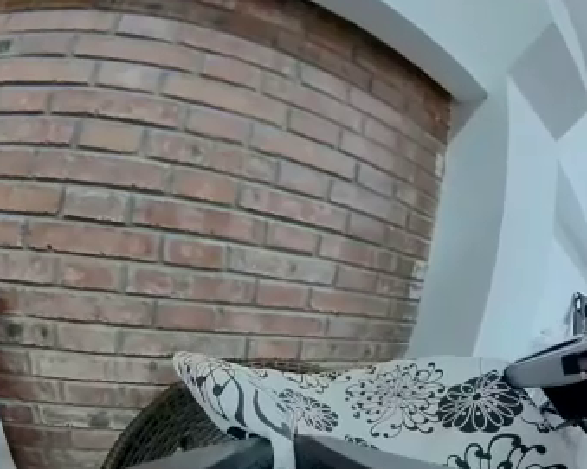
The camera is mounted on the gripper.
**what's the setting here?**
It's an indoor spot with patterned cushions on a woven seat against a brick wall.

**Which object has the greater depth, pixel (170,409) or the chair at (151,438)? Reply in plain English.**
Pixel (170,409) sits farther back.

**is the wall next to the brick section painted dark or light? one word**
Light

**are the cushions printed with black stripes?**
No, mostly black flowers and swirls.

